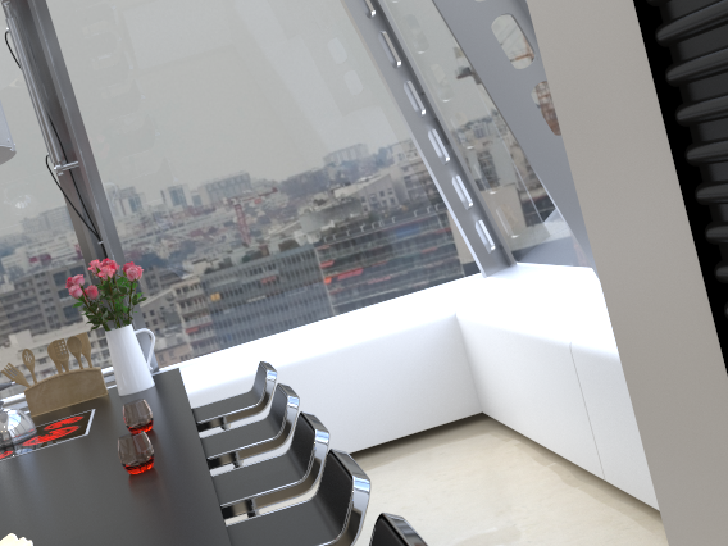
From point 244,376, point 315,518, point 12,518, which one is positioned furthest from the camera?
point 244,376

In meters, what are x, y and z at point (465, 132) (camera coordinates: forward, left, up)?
(6.13, -0.54, 0.74)

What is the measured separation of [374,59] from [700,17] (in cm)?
533

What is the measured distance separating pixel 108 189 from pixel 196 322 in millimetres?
928

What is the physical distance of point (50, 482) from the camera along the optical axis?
3.30m

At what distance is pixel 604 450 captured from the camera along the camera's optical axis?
14.7 feet

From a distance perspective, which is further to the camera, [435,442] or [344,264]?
[344,264]

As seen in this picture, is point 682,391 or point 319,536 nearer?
point 682,391

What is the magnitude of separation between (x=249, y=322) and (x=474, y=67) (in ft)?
8.62

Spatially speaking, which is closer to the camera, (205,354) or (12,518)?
(12,518)

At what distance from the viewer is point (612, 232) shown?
110 centimetres

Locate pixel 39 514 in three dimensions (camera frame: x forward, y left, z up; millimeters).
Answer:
(2897, 849, -632)

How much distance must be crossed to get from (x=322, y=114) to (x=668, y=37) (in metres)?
5.50

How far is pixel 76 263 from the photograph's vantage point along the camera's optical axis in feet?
20.3

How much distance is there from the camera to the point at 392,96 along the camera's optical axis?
6146mm

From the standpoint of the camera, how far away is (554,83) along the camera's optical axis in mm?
1134

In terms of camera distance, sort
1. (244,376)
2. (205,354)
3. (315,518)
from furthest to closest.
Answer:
1. (205,354)
2. (244,376)
3. (315,518)

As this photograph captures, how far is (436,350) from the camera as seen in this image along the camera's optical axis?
626 centimetres

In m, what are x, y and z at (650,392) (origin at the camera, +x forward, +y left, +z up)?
(1.12, -0.28, -0.12)

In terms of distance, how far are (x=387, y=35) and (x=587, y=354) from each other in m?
2.55

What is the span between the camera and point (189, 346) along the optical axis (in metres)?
6.49

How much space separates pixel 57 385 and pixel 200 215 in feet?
5.26

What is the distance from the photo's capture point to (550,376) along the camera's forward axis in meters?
4.88
